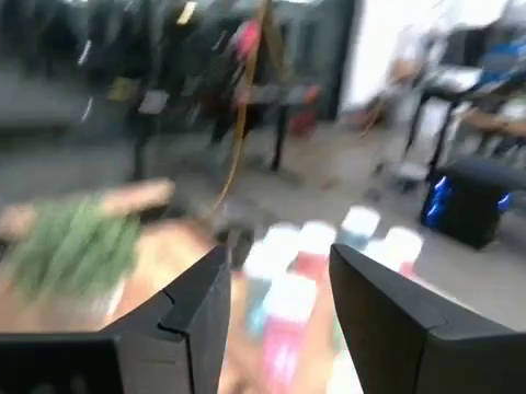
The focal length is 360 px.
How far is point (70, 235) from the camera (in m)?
0.389
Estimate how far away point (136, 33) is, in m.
3.198
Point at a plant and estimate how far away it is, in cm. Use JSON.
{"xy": [73, 261], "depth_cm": 37.9}
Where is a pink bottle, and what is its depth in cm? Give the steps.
Pixel: (290, 299)
Endpoints: (265, 328), (303, 339)
Span in pixels = sqrt((303 - 265)^2 + (339 - 328)^2) = 40 px
Physical span ≈ 2.2 cm
Distance from the camera = focal length * physical span / span in pixels = 360 * 2.2 / 40 = 19.8 cm
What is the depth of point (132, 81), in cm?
332.9
